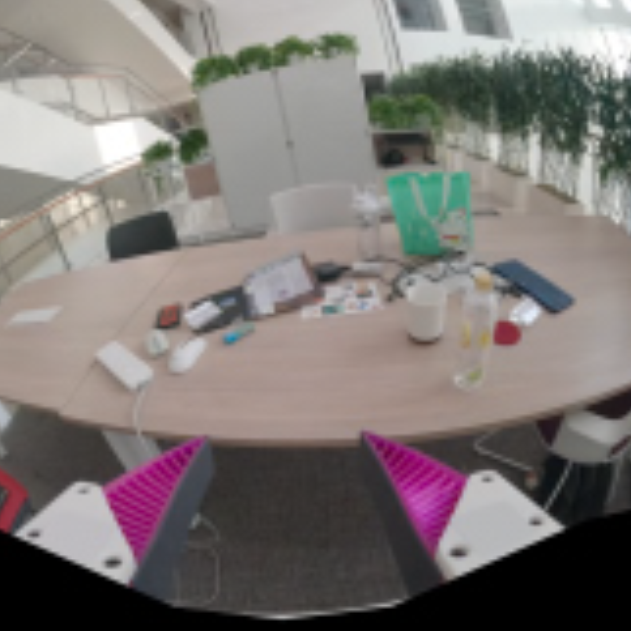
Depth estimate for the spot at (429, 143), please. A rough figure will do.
around 312 centimetres
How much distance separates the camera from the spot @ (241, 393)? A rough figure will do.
around 67 centimetres
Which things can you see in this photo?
A wooden table with a green bag, a white cup, clear bottles, a computer mouse, cables, papers and a dark blue flat item, with chairs, a grey cabinet and plants around it.
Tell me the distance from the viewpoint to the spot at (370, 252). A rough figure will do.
around 105 centimetres
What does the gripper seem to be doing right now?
Hovering open, holding nothing
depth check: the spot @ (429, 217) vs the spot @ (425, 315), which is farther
the spot @ (429, 217)
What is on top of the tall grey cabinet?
Green plants
